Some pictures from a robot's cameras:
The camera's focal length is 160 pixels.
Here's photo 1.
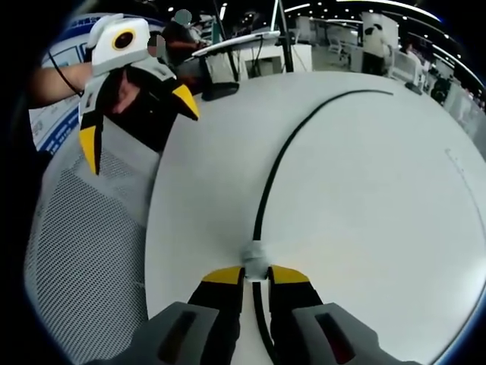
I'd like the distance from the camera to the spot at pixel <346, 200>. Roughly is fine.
About 14 centimetres

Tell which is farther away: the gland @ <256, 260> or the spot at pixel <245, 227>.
The spot at pixel <245, 227>

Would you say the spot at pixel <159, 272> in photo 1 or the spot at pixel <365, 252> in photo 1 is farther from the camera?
The spot at pixel <159, 272> in photo 1

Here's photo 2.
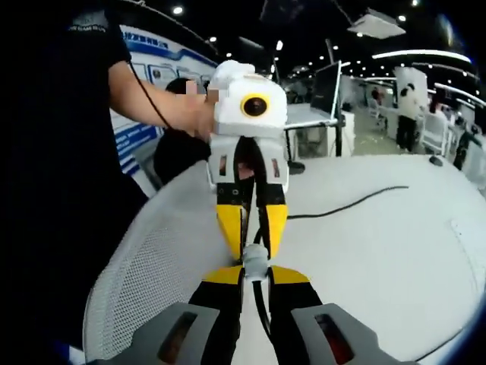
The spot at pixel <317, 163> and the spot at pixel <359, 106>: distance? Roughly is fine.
About 511 centimetres

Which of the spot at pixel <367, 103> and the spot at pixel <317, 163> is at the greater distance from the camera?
The spot at pixel <367, 103>

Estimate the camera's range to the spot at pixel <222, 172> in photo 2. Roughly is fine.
About 15 centimetres

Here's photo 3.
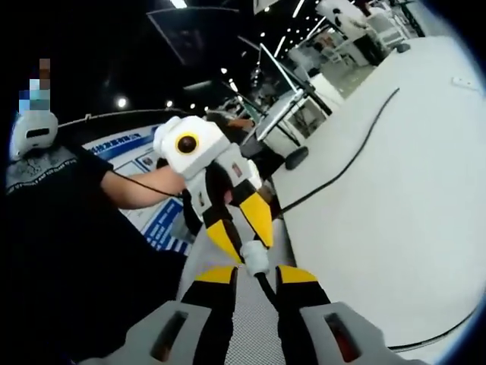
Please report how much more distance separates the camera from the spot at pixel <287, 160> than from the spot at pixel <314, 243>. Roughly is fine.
About 27 centimetres

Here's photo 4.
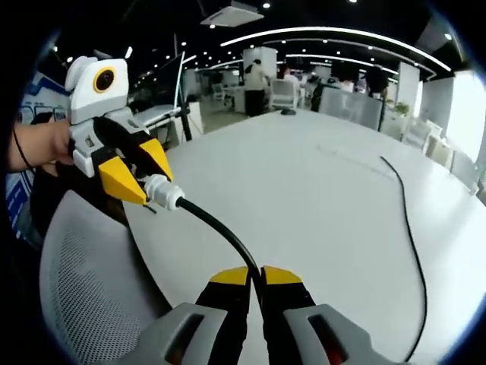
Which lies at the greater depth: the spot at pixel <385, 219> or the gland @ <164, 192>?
The spot at pixel <385, 219>

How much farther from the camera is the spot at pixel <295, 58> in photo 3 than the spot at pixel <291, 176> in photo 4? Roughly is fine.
309 centimetres

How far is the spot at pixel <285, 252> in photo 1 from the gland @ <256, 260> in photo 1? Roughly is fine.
About 3 centimetres

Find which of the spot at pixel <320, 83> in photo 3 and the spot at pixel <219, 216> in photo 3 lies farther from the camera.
The spot at pixel <320, 83> in photo 3

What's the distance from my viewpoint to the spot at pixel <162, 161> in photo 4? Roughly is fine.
About 12 centimetres

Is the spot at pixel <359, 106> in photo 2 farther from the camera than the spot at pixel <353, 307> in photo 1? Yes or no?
Yes

